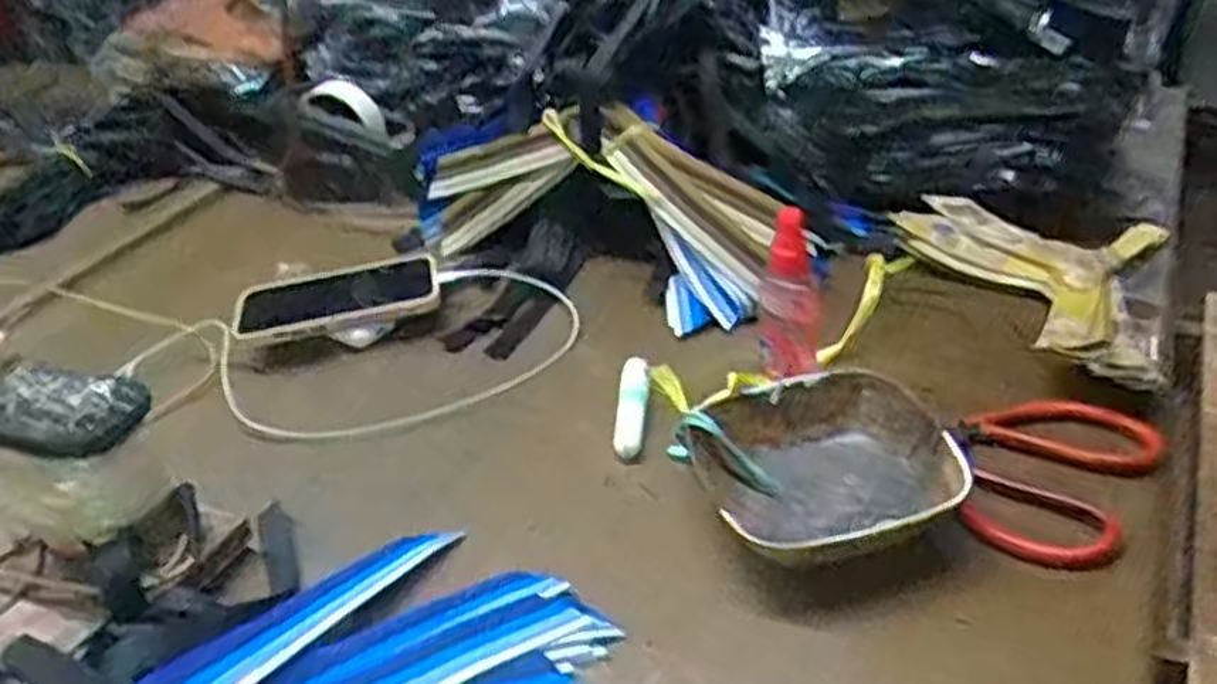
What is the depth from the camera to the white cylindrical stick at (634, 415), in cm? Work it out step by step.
Edges: (638, 356), (625, 461)
Real size parallel to the image plane ≈ 6.6 cm
Apparent size = √((638 - 625)² + (461 - 356)²) = 106 px
Focal length ≈ 1030 px
Depth = focal length · real size / apparent size = 1030 · 6.6 / 106 = 64.1 cm
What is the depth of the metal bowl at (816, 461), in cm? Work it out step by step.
Edges: (710, 502), (945, 425)
Real size parallel to the image plane ≈ 13.4 cm
Apparent size = √((945 - 710)² + (502 - 425)²) = 247 px
Depth = focal length · real size / apparent size = 1030 · 13.4 / 247 = 55.9 cm
